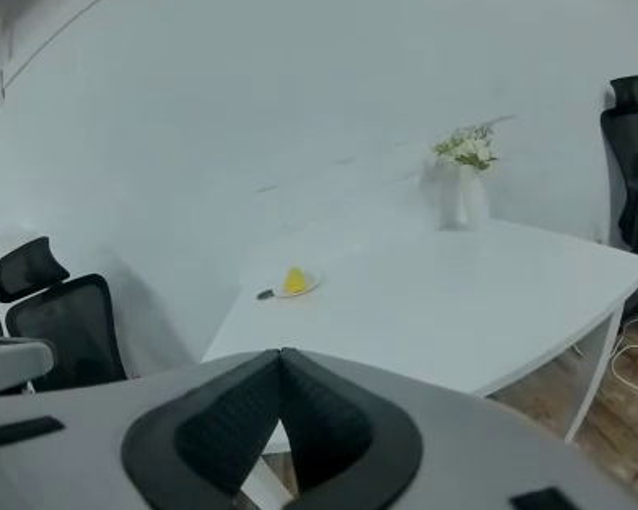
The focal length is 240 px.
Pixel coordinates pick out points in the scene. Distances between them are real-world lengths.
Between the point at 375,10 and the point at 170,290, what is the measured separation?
4.249 ft

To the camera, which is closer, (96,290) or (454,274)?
(454,274)

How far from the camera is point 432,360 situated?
348mm

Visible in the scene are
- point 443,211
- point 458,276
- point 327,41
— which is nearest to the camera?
point 458,276

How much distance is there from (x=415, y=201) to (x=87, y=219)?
4.277 ft

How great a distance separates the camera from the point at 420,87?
2.324 ft

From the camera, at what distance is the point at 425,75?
2.287 feet

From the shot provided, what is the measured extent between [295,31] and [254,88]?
0.810 feet

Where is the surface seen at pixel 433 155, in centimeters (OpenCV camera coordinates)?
(40.1, -32.9, 77.9)

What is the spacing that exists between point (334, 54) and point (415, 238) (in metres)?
0.674

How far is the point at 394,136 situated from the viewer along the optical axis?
753 millimetres

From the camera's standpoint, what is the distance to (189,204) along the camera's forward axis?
77.1 centimetres

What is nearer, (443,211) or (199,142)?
(199,142)

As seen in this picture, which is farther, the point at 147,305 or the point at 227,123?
the point at 147,305

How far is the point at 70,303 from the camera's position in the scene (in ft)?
2.120

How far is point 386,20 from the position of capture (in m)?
0.630

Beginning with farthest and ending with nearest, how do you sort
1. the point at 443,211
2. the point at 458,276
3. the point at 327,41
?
the point at 443,211, the point at 327,41, the point at 458,276

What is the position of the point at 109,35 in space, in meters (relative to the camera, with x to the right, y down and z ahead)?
(-0.800, -0.869, 0.526)

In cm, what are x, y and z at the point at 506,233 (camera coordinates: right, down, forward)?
(54.5, -4.9, 64.0)

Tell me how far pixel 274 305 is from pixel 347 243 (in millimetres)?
331

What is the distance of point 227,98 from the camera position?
2.220 ft

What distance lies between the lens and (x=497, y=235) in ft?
2.142

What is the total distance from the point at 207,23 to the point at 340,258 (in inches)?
38.16
